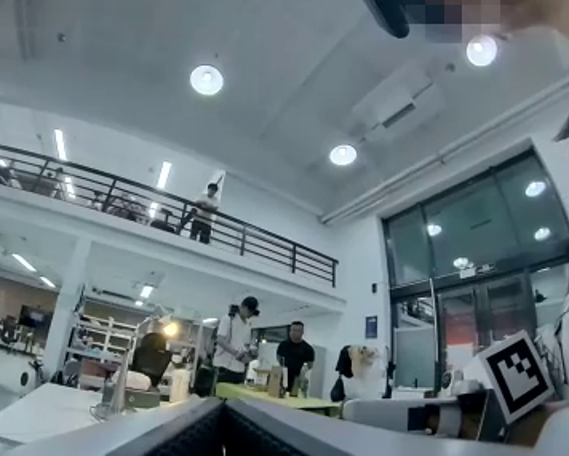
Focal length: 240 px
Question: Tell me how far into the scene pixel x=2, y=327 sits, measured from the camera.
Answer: Approximately 3.20m.

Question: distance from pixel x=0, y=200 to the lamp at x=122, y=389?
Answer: Approximately 3.94m.

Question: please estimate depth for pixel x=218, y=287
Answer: Approximately 4.29m.

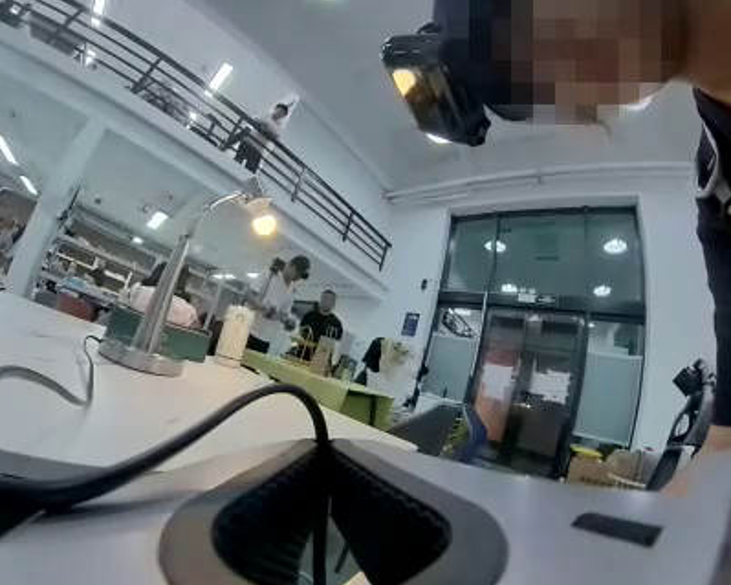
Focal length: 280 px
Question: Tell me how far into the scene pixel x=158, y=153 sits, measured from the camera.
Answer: Approximately 2.28m.

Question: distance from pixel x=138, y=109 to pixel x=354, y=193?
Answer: Approximately 3.82m.

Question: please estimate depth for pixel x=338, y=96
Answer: Approximately 4.41m.

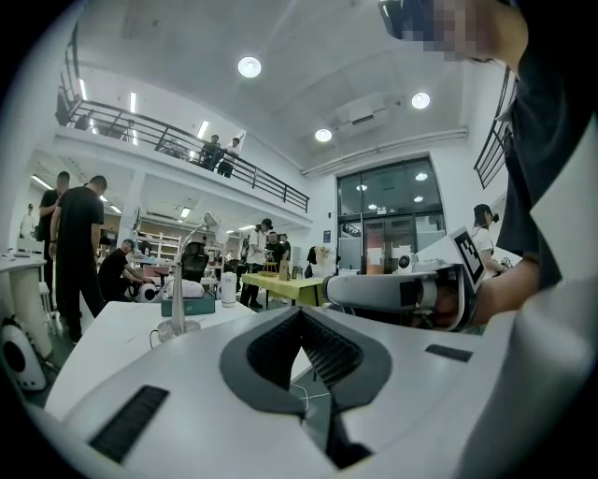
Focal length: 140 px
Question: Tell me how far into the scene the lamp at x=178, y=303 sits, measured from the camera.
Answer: Approximately 0.35m.

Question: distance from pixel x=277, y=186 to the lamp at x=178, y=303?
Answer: Approximately 4.66m.

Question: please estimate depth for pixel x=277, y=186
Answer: Approximately 4.55m.

